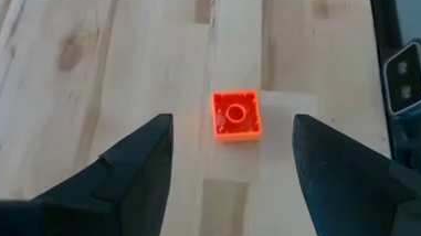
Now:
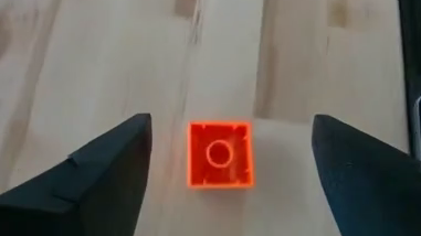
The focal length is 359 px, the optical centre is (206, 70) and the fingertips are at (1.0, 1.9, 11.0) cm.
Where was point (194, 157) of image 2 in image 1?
[217, 116]
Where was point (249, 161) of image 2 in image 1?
[257, 116]
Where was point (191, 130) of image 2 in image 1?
[214, 98]
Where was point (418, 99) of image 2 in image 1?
[385, 65]
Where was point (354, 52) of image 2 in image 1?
[335, 36]
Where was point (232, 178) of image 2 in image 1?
[246, 128]
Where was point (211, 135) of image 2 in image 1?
[228, 100]
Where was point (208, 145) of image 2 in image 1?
[227, 107]
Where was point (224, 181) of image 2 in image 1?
[241, 131]
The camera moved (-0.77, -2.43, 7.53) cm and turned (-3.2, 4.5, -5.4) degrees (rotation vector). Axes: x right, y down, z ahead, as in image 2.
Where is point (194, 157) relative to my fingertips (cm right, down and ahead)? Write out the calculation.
In image 1: (217, 116)
Lens distortion: small
Corrected for the turn = (217, 116) rotated by (3.2, -4.5, 5.4) degrees = (185, 95)
Shift in y = 95 - 157 = -62 px
Pixels from centre = 95 - 70 = 25 px
Depth = (focal length * move down - pixels from centre * move ahead) / shift = (359 * (-2.43) - 25 * 7.53) / (-62) = (-872.37 - 188.25) / (-62) = -1060.62 / (-62) = 17.1 cm
Right of the camera = (x - centre x) * depth / focal length = (194 - 206) * 17.1 / 359 = -0.6 cm
Down from the camera = (y - centre y) * depth / focal length = (157 - 70) * 17.1 / 359 = 4.1 cm
From the fingertips = (right, down, depth) - fingertips = (-0.6, 4.1, 17.1) - (1.0, 1.9, 11.0) = (-1.6, 2.2, 6.1) cm
Between the fingers? no
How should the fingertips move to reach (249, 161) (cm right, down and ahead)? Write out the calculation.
In image 1: (257, 116)
Lens distortion: small
Corrected for the turn = (257, 116) rotated by (3.2, -4.5, 5.4) degrees = (225, 99)
Shift in y = 99 - 161 = -62 px
Pixels from centre = 99 - 70 = 29 px
Depth = (focal length * move down - pixels from centre * move ahead) / shift = (359 * (-2.43) - 29 * 7.53) / (-62) = (-872.37 - 218.37) / (-62) = -1090.74 / (-62) = 17.6 cm
Right of the camera = (x - centre x) * depth / focal length = (249 - 206) * 17.6 / 359 = 2.1 cm
Down from the camera = (y - centre y) * depth / focal length = (161 - 70) * 17.6 / 359 = 4.5 cm
From the fingertips = (right, down, depth) - fingertips = (2.1, 4.5, 17.6) - (1.0, 1.9, 11.0) = (1.1, 2.6, 6.6) cm
Between the fingers? no
